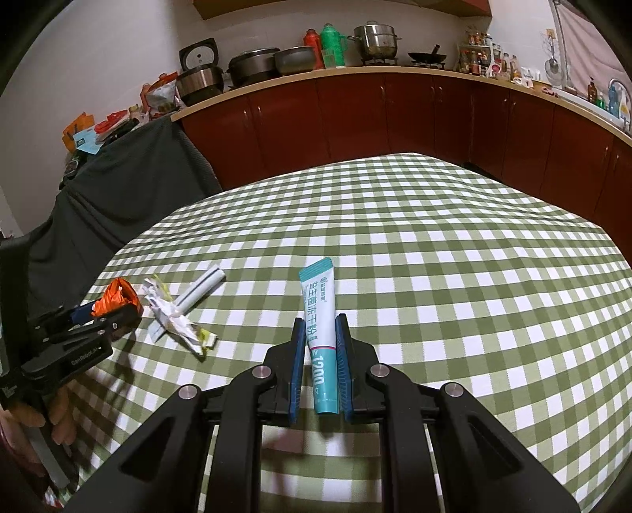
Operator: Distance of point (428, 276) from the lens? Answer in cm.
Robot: 18.0 cm
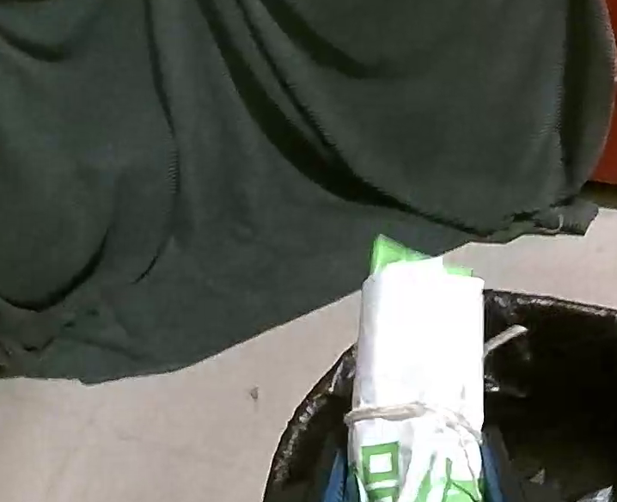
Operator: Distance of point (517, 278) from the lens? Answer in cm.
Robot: 103.8 cm
